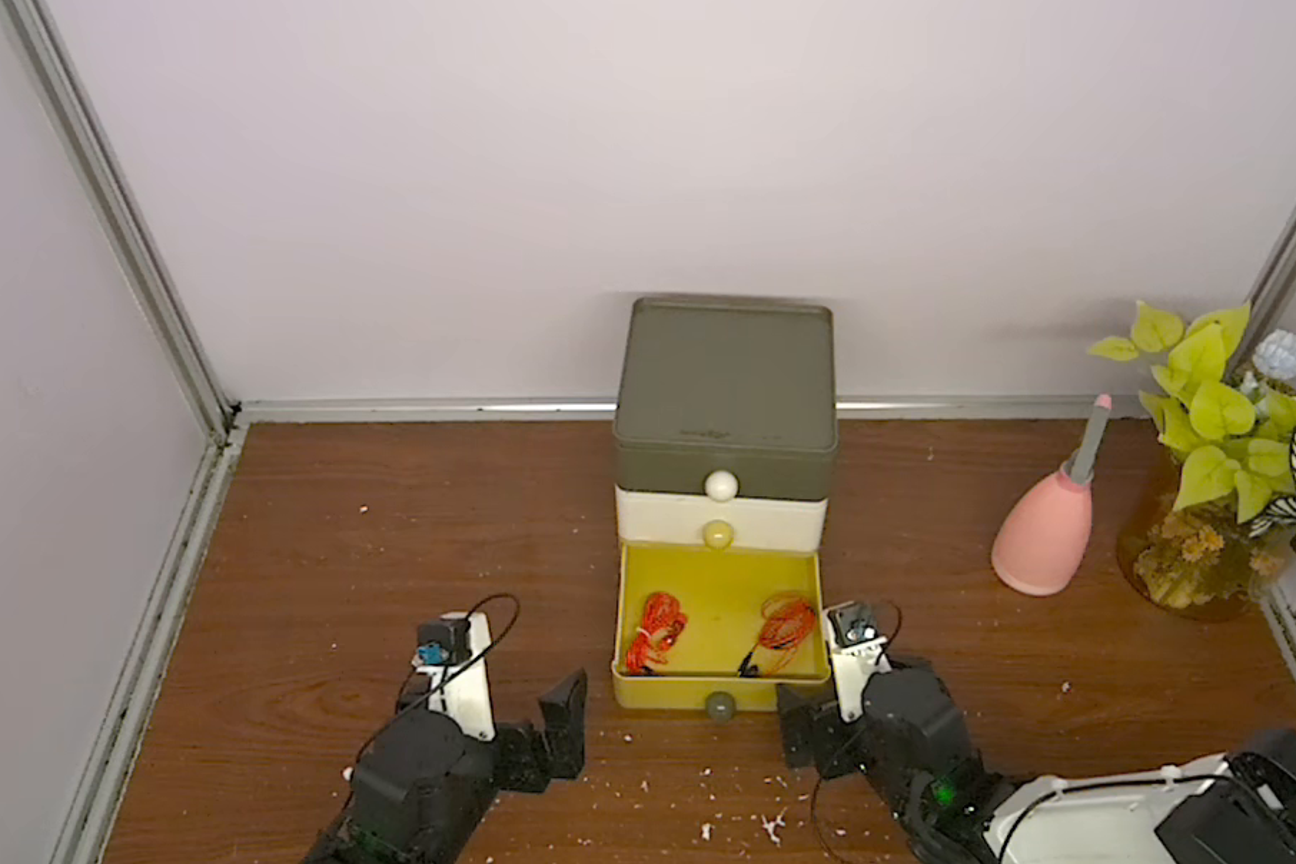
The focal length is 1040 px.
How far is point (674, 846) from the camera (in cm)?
90.2
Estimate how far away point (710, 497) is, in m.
0.931
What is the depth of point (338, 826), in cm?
66.6
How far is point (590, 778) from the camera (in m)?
0.943
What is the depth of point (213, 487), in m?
1.221
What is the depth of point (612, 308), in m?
1.036
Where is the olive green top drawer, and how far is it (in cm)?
(721, 465), 93.6 cm
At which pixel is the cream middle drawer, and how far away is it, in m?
(640, 515), 0.990 m
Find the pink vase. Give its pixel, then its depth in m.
(1043, 541), 1.024 m
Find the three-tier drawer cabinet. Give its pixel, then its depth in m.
(725, 408), 0.946 m
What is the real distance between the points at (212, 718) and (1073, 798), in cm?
76.5
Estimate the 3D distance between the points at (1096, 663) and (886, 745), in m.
0.400
